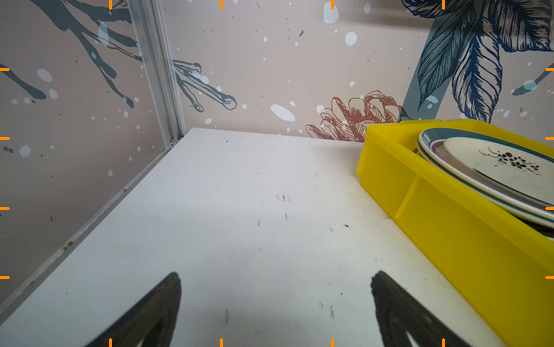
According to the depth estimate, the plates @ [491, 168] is 27 cm from the camera.
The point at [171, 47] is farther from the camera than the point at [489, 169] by 15 cm.
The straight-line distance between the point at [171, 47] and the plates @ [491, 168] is 59 cm.
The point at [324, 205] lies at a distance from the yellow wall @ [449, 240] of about 14 cm.
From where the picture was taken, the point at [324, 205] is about 30 cm away.
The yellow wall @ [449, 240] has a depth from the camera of 20 cm.
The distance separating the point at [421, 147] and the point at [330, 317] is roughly 23 cm.
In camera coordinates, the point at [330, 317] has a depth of 18 cm.
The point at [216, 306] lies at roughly 18 cm from the camera.
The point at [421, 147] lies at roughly 26 cm from the camera.
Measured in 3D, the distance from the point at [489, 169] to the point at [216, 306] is 38 cm.
